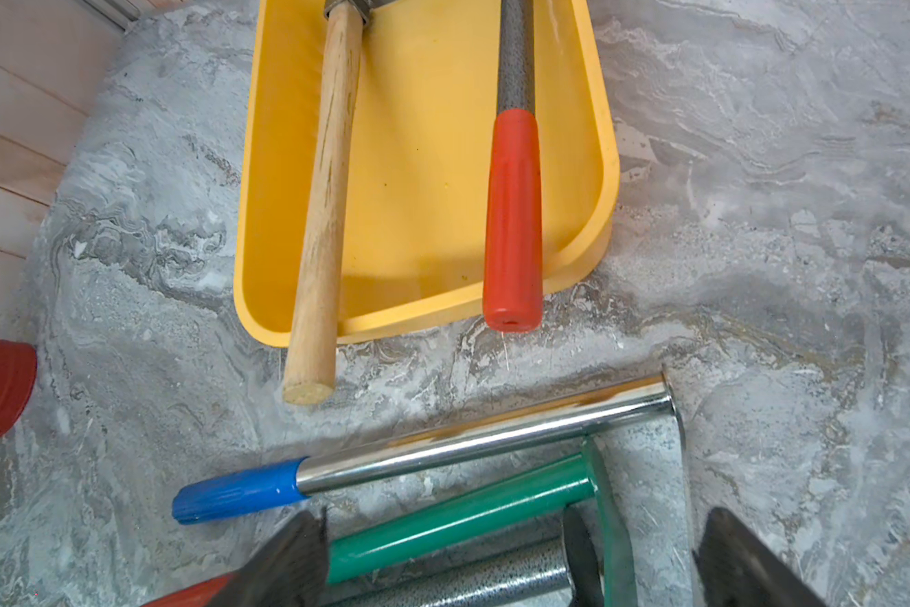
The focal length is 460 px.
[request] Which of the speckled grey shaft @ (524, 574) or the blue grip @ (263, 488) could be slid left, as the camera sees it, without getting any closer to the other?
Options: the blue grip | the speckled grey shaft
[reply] the blue grip
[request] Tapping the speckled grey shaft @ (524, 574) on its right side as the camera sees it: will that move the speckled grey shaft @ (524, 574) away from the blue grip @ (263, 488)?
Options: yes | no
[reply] no
